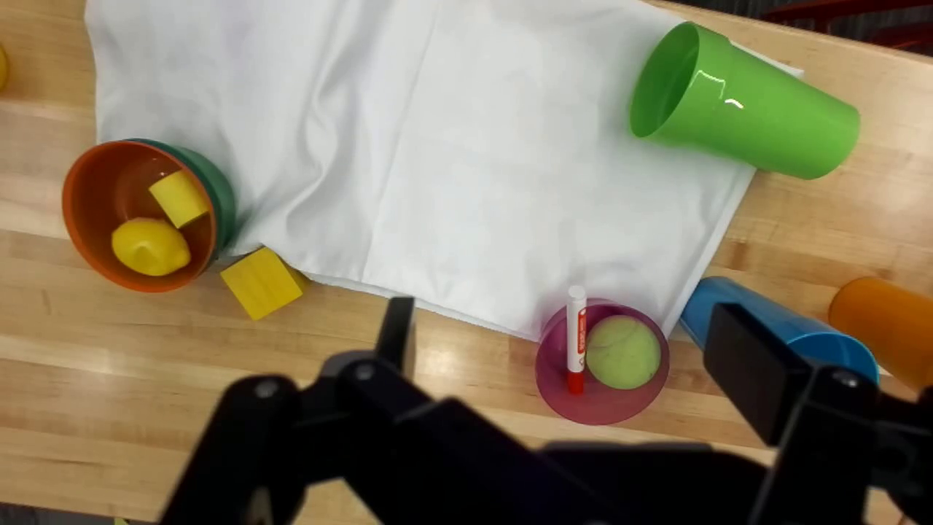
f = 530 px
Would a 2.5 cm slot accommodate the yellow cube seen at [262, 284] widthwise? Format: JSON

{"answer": false}

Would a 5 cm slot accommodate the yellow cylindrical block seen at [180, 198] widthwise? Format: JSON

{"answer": true}

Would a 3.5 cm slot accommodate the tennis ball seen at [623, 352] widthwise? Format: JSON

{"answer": false}

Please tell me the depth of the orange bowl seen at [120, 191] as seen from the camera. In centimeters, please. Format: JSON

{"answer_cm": 45.0}

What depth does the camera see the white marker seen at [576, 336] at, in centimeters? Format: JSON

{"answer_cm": 46.5}

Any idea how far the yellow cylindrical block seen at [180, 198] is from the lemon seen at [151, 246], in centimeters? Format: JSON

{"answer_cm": 4.8}

